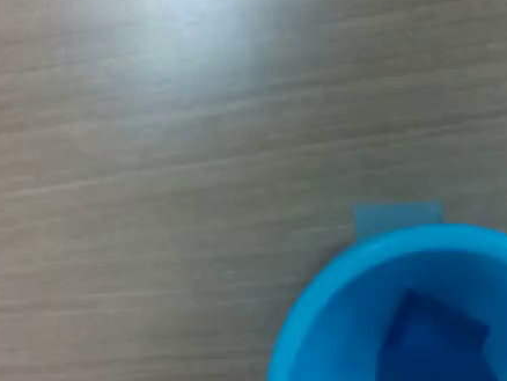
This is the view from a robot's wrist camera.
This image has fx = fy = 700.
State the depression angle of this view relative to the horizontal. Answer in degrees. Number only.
85
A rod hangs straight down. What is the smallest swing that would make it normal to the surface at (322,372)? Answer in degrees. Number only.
70
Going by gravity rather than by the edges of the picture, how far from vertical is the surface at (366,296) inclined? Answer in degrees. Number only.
86
